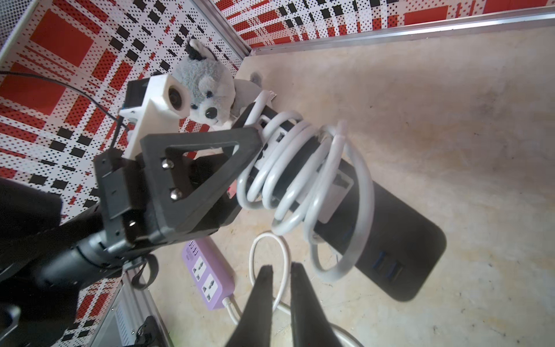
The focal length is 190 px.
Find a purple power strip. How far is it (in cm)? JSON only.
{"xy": [212, 280], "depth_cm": 37.6}
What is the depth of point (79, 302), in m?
0.55
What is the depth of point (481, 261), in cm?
21.7
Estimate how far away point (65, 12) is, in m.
0.40
